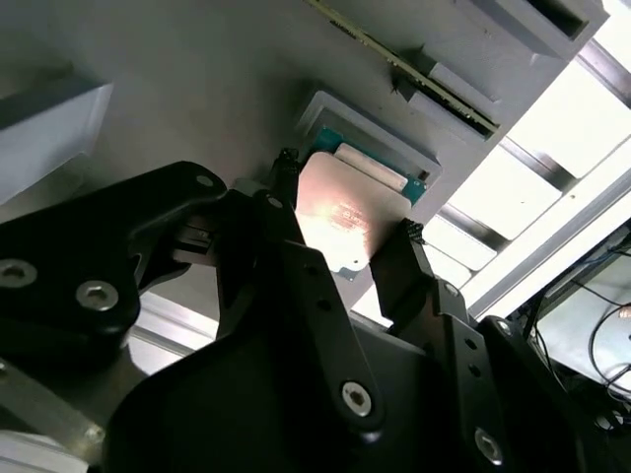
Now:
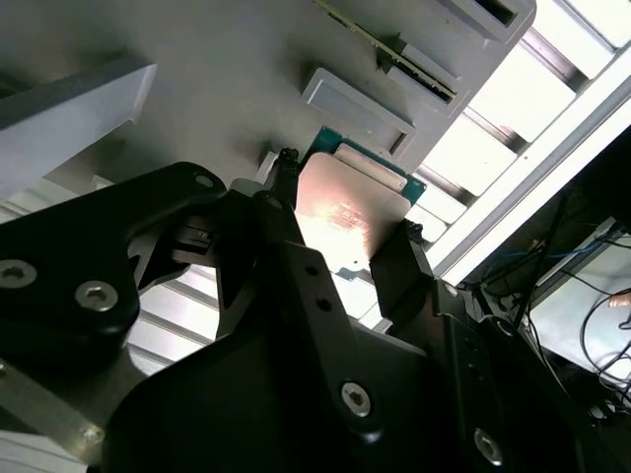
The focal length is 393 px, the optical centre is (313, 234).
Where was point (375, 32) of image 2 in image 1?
[392, 45]
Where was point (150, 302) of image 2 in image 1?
hidden
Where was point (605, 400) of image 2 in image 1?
[613, 411]
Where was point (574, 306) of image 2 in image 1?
[583, 317]
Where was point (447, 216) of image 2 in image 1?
[472, 262]
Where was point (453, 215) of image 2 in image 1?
[479, 261]
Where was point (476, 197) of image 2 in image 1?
[509, 241]
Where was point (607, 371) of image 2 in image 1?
[616, 382]
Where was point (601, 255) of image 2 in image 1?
[612, 265]
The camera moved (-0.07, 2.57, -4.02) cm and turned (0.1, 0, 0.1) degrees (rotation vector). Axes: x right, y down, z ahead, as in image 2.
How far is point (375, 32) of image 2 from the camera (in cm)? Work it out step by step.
Same point in image 1: (392, 45)
Lens distortion: small
With the camera's turn undone = (392, 45) rotated by (-0.1, 0, -0.1) degrees = (392, 46)
Disparity in x = 392 - 375 = 17 px
Pixels from centre = 392 - 313 = 79 px
Depth = (focal length × move right - pixels from centre × move ahead) / disparity = (393 × (-0.07) - 79 × (-4.02)) / 17 = (-27.51 - (-317.58)) / 17 = 290.07 / 17 = 17.1 cm
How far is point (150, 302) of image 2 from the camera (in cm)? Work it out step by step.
Same point in image 1: hidden, so can't triangulate
Estimated depth ≈ 28.1 cm
